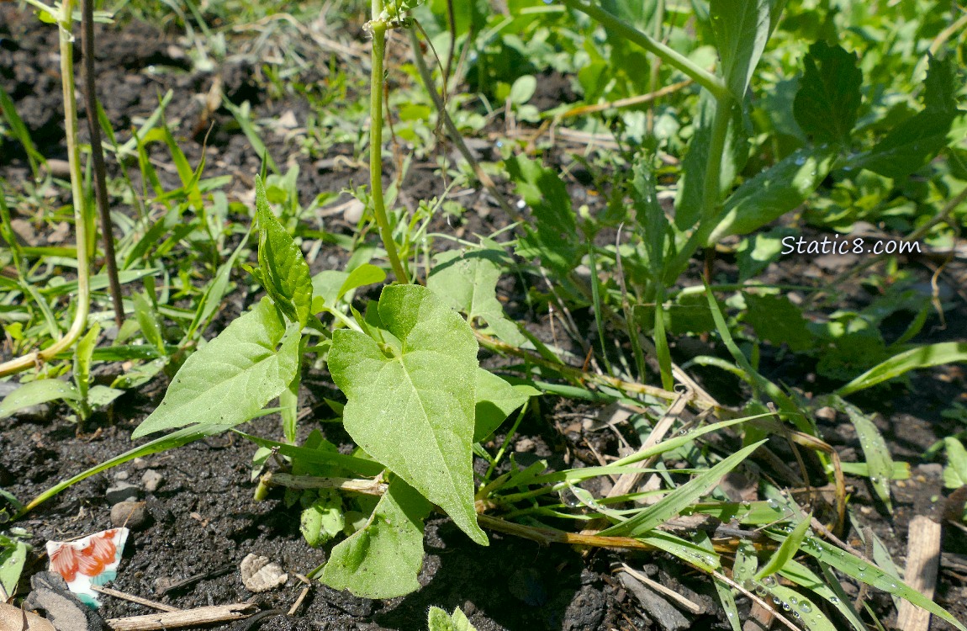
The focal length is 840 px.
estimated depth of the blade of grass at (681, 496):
22.0 cm.
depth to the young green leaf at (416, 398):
19.7 cm.
